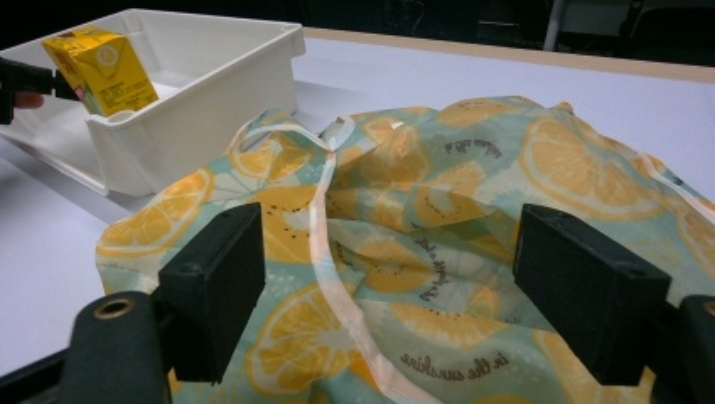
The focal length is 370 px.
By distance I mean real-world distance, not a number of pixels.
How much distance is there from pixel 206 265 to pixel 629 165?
165 mm

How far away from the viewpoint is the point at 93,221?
0.947 ft

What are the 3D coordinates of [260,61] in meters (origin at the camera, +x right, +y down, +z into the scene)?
(-0.082, -0.119, 0.310)

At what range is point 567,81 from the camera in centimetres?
37.0

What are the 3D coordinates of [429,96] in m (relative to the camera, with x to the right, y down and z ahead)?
(0.074, -0.107, 0.375)

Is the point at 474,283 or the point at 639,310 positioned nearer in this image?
the point at 639,310

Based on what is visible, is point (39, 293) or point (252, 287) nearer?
point (252, 287)

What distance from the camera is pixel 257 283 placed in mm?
87

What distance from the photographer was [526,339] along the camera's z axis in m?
0.126

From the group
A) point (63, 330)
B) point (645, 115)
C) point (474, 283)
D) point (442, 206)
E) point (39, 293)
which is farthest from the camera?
point (645, 115)

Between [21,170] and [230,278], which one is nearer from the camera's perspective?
[230,278]

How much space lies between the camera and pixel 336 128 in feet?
0.728

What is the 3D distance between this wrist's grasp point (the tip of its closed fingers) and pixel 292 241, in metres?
0.043

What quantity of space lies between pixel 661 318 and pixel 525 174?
0.079 m

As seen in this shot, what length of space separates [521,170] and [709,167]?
8.83 inches

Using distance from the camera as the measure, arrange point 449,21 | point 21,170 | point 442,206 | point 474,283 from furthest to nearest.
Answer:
1. point 449,21
2. point 21,170
3. point 474,283
4. point 442,206

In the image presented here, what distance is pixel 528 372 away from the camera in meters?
0.120

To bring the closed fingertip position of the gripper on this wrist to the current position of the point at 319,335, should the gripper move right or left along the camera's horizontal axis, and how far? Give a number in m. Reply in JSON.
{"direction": "left", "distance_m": 0.019}

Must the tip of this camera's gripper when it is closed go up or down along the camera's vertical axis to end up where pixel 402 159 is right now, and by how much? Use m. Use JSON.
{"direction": "up", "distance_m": 0.029}

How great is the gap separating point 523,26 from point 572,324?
2.055m

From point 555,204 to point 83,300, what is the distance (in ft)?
0.896

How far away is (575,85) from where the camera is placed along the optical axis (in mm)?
362

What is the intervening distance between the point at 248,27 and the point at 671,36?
3.477 feet

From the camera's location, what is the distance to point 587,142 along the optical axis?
14.5 cm

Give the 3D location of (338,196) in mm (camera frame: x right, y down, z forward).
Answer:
(-11, -3, 222)

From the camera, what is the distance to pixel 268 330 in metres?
0.109

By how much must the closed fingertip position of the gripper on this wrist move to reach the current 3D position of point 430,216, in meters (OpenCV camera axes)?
(0.027, 0.001, 0.063)
